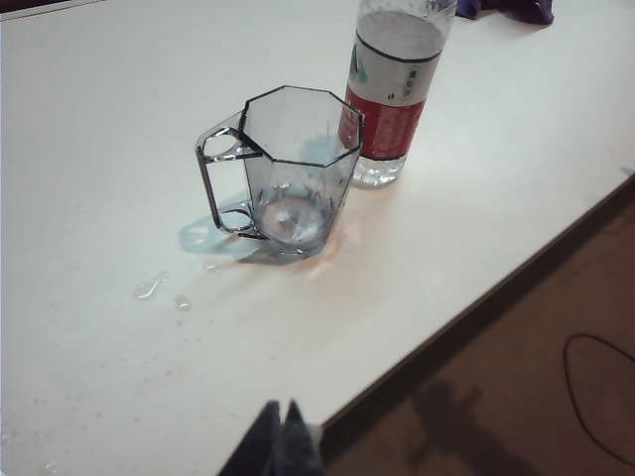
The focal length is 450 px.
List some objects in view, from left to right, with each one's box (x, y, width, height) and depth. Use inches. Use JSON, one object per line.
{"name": "clear plastic mug", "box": [195, 86, 167, 169], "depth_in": 13.4}
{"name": "clear plastic bottle", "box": [346, 0, 110, 188], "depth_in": 11.9}

